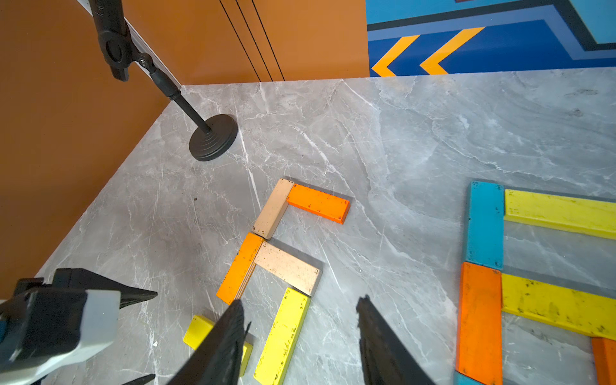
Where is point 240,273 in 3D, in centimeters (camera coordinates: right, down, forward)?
(-8.2, 10.6, 28.9)

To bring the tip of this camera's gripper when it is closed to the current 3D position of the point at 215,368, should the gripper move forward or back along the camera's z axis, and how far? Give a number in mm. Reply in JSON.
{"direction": "back", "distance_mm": 29}

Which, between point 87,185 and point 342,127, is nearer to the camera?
point 342,127

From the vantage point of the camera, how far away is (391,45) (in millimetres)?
373

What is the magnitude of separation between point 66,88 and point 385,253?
71.7cm

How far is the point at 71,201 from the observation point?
502mm

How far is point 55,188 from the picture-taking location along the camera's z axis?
0.477 m

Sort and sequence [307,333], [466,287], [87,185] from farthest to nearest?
1. [87,185]
2. [307,333]
3. [466,287]

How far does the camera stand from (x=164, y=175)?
1.552ft

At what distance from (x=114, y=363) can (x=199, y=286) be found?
147mm

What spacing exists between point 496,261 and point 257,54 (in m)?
0.529

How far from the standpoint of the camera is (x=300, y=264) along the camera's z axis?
26.8cm

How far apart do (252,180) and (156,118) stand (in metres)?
0.477

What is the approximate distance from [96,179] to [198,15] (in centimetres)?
44.4

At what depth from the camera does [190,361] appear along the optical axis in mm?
64

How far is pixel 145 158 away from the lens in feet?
1.752

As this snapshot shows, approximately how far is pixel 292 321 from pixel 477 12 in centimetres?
45.1

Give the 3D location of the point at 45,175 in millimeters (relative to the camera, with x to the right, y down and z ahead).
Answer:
(-550, -24, 463)

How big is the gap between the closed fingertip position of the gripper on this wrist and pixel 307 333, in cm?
18.1

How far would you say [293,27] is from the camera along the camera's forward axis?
1.345ft

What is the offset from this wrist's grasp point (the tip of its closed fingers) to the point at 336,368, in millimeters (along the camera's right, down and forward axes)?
(35, 122, 126)

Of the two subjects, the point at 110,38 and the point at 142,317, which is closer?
the point at 110,38

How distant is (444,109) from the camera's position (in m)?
0.325

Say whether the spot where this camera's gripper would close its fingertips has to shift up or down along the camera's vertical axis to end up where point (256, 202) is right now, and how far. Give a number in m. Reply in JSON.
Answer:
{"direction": "up", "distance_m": 0.029}

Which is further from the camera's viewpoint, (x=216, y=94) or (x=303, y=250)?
(x=216, y=94)

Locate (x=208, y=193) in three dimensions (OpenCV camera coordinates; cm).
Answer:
(-17.4, 0.9, 40.3)

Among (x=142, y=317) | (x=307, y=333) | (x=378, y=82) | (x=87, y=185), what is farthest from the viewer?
(x=87, y=185)
